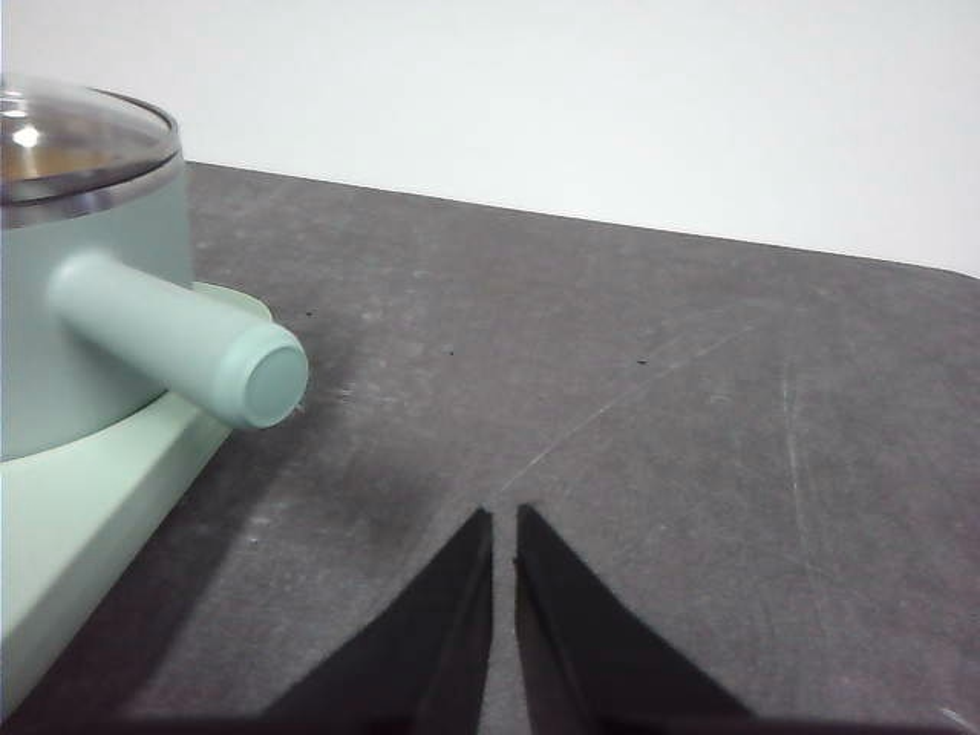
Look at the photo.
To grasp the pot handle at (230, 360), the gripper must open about 0.03 m.
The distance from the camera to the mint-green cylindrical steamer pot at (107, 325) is 0.21 m.
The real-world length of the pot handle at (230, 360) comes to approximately 0.09 m.
